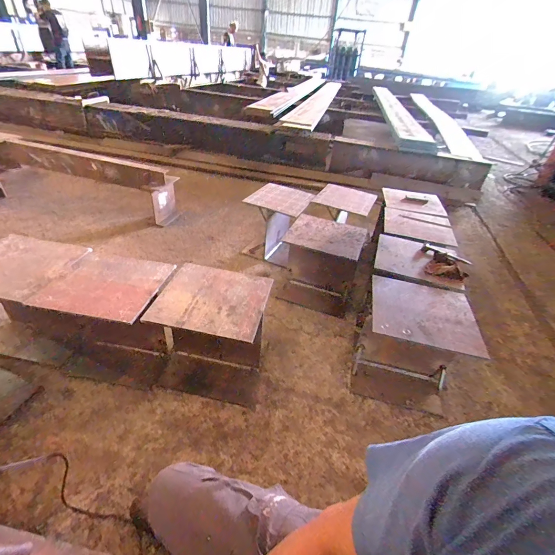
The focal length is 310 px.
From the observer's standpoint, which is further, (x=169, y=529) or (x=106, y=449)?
(x=106, y=449)

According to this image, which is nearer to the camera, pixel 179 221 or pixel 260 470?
pixel 260 470

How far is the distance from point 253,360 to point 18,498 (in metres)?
0.925

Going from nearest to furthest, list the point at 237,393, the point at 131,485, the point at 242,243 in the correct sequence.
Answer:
the point at 131,485 < the point at 237,393 < the point at 242,243

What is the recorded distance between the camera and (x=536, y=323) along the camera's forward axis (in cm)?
210.0

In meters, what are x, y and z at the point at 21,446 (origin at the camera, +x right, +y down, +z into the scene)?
(-0.934, 0.617, 1.131)

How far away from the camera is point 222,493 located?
0.537 m

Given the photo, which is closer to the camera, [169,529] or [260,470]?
[169,529]

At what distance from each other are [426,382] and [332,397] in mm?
504

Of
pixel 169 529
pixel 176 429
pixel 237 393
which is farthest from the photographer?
pixel 237 393

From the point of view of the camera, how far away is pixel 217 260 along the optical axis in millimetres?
2183

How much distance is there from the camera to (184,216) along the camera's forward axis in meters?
2.477

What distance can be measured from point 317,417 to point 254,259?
3.918 feet

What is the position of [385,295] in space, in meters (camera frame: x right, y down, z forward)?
(0.461, 0.076, 1.316)

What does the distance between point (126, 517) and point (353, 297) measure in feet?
5.084

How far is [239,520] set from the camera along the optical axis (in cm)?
49.8

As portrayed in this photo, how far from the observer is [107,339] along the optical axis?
4.657 ft

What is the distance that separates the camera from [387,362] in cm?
157.3

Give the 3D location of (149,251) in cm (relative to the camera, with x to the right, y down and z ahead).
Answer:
(-88.5, -18.3, 214.2)

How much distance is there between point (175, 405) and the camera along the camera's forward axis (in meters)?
1.315

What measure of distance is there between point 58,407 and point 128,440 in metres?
0.354

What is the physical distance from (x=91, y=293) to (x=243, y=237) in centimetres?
142.5

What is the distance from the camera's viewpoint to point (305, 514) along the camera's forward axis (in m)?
0.507
